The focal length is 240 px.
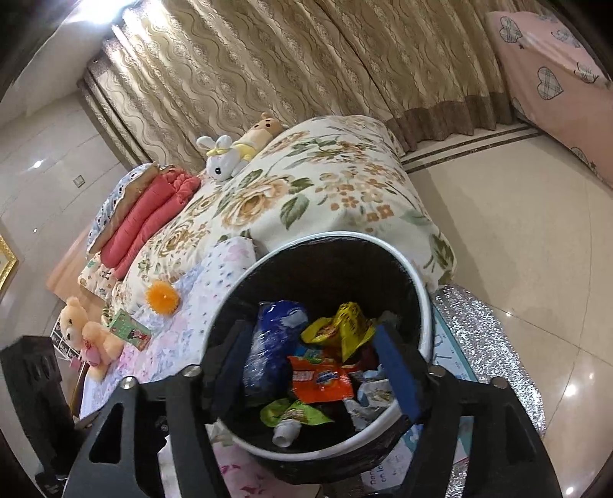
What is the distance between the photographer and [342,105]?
115.4 cm

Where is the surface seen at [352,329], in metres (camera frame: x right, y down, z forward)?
(0.040, 0.066, 0.225)

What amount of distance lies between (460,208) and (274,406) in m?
0.954

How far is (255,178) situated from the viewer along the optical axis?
1.724ft

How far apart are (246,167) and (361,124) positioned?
1.651 ft

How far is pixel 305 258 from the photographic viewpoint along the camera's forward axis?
0.799 feet

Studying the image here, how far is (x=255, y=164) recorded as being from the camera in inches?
24.02

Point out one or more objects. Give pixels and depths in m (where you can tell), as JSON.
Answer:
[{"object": "teddy bear", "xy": [88, 337]}, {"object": "orange packet", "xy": [320, 379], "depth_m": 0.213}, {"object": "yellow wrapper", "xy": [351, 326], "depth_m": 0.226}, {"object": "green wrapper", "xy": [291, 416], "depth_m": 0.179}, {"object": "blue wrapper", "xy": [268, 345], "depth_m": 0.213}, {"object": "glitter mat", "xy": [487, 345], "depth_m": 0.317}]

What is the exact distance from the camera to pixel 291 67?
1023mm

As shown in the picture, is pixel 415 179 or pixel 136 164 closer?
pixel 415 179

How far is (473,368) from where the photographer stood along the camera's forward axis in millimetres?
305

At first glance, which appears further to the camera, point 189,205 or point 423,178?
point 423,178

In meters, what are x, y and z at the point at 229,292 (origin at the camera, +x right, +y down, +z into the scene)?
(-0.088, 0.031, 0.241)

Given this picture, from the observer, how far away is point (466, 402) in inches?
2.33

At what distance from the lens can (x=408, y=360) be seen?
0.083 meters

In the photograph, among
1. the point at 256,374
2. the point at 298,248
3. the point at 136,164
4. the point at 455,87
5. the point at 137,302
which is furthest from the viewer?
the point at 136,164

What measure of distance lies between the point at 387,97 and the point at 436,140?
435 mm

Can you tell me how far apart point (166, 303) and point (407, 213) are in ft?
1.502
